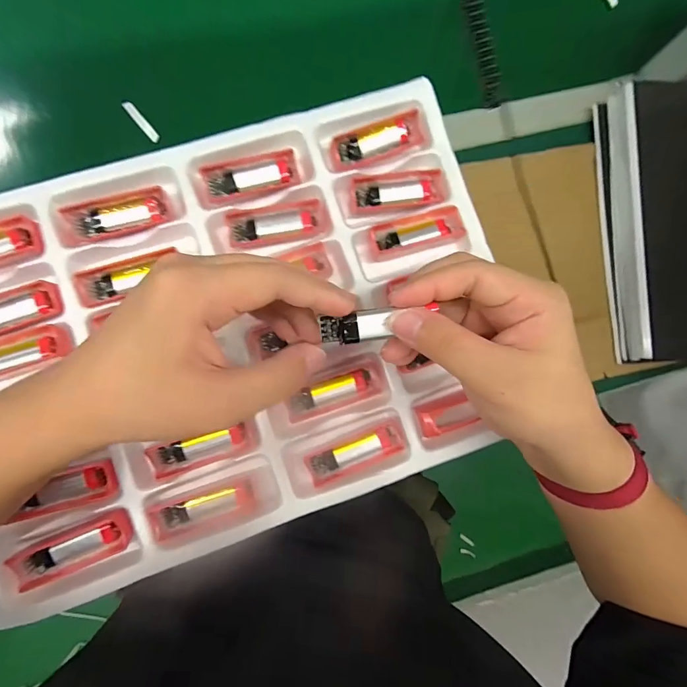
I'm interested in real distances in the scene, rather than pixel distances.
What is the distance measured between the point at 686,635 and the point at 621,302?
0.29 meters

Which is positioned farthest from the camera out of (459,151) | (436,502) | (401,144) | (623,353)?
(436,502)

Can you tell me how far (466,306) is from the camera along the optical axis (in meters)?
0.23

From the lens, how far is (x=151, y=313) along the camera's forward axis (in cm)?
16.1

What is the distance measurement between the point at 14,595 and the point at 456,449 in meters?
0.35

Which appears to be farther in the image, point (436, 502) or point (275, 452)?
point (436, 502)

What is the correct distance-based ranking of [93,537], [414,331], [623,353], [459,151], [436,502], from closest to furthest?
[414,331] → [93,537] → [623,353] → [459,151] → [436,502]

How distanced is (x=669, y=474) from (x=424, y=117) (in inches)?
18.45

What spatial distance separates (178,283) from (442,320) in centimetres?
12.5

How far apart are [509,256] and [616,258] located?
10.6 cm

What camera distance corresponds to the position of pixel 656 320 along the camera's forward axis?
383 mm

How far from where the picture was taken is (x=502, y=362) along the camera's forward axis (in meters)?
0.19

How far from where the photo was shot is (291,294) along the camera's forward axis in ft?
0.59

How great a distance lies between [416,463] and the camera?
312mm

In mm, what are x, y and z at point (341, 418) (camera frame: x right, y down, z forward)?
(-2, 62, 317)

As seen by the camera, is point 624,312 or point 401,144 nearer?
point 401,144

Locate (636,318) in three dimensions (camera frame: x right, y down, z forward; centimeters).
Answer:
(30.1, -2.5, 39.3)

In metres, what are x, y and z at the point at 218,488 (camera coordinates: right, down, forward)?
(-0.100, 0.116, 0.305)

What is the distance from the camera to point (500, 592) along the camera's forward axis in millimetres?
1016

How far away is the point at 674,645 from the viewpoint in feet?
0.81

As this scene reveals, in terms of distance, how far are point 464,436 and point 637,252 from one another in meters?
0.28

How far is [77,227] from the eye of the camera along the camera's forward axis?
30.7cm

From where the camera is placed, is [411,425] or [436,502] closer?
[411,425]
